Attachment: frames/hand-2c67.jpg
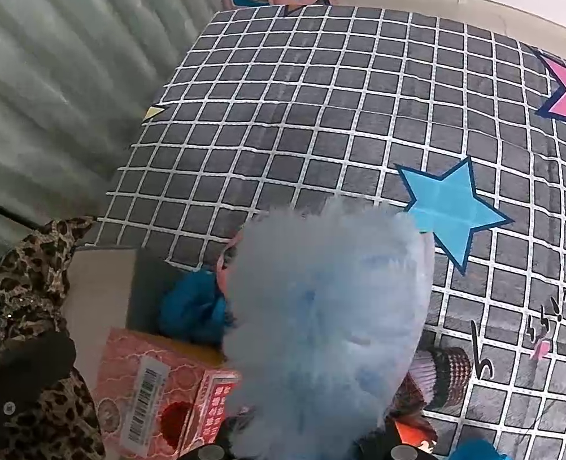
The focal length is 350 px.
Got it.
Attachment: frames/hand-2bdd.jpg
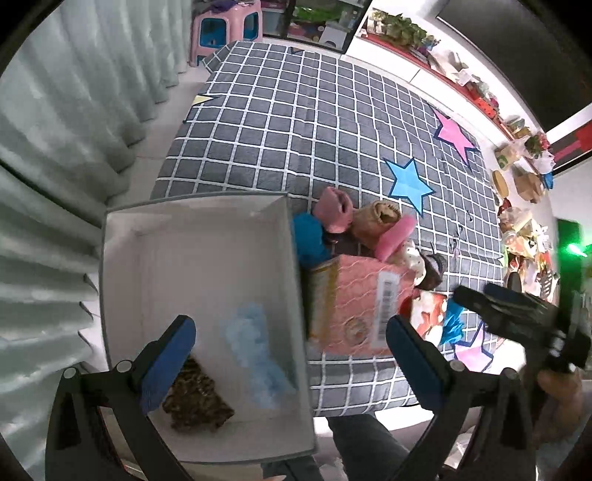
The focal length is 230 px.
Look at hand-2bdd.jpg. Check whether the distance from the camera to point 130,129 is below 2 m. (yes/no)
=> yes
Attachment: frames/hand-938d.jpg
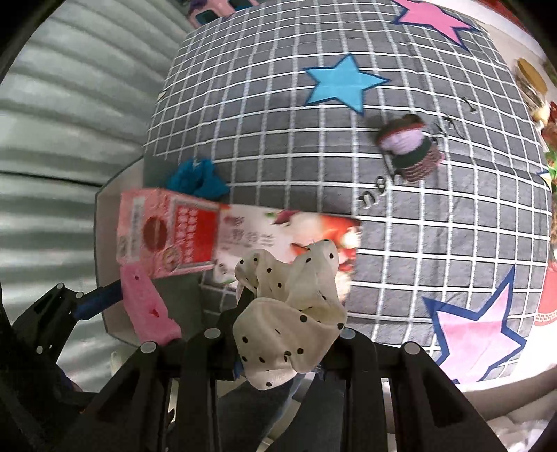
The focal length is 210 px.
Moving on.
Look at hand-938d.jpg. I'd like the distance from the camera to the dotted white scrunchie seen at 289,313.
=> 0.080 m
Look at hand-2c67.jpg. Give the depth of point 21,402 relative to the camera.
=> 0.081 m
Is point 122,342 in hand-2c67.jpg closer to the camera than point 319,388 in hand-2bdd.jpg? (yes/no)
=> yes
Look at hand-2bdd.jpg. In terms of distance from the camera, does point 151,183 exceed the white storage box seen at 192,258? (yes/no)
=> yes
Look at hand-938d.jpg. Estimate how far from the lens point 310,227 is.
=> 0.196 m
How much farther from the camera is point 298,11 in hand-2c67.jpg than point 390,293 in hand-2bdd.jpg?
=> 0.334 m
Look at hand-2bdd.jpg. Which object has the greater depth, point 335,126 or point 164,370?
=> point 335,126
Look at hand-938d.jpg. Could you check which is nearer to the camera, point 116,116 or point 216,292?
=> point 216,292
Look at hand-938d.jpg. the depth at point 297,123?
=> 0.268 m
